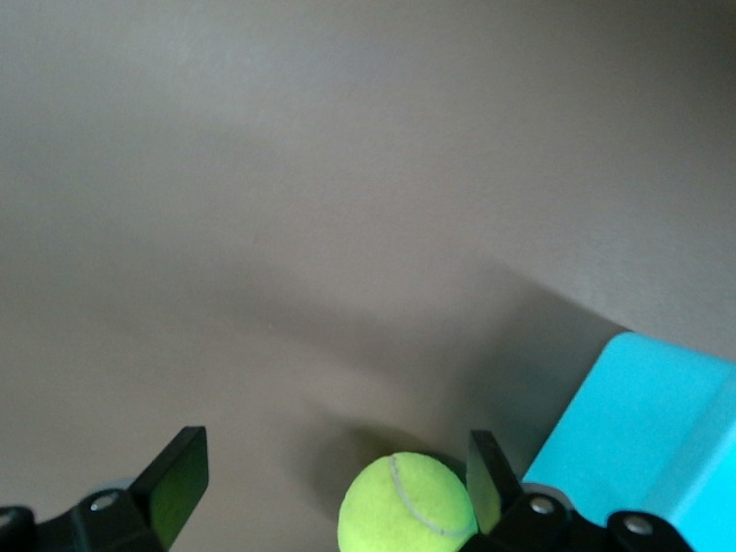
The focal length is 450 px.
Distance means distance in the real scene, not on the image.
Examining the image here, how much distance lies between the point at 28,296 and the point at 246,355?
5.06 inches

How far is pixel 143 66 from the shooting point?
0.745 feet

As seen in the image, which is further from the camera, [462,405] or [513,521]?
[462,405]

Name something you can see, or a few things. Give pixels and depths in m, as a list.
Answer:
- tennis ball [407, 503]: 0.186 m

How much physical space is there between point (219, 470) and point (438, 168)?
0.681 ft

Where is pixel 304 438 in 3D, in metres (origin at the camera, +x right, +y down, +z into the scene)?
(-0.037, 0.090, 0.248)

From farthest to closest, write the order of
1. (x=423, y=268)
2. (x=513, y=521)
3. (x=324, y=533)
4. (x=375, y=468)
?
(x=324, y=533) → (x=423, y=268) → (x=375, y=468) → (x=513, y=521)

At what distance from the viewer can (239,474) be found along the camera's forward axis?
0.830 feet

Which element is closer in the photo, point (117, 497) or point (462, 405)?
point (117, 497)

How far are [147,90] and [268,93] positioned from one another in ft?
0.21

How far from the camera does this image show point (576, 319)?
0.23m

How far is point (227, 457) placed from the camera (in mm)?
252

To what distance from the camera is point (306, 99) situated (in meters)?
0.22

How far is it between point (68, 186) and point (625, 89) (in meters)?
0.29

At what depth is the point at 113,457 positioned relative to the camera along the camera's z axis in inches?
10.11

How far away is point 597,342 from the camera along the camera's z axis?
0.758 feet

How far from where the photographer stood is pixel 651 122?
0.22 m

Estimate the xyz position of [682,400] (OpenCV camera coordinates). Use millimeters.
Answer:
(110, 43, 155)
